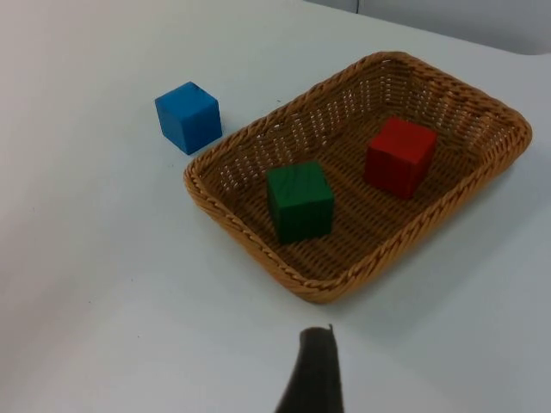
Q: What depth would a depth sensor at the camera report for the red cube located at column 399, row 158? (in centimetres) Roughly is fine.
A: 48 centimeters
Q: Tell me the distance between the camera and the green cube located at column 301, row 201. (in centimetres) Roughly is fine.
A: 45 centimeters
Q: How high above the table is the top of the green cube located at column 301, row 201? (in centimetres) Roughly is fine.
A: 6 centimeters
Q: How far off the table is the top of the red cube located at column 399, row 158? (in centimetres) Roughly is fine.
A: 6 centimeters
